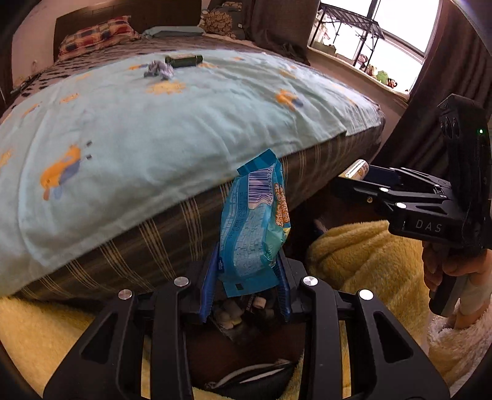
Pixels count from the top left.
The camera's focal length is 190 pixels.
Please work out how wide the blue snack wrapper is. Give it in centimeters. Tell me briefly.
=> Maybe 4.5 cm.
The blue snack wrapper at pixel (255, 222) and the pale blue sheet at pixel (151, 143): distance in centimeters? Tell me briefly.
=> About 10.9 cm.
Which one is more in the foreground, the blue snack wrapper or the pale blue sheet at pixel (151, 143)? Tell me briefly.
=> Looks like the blue snack wrapper.
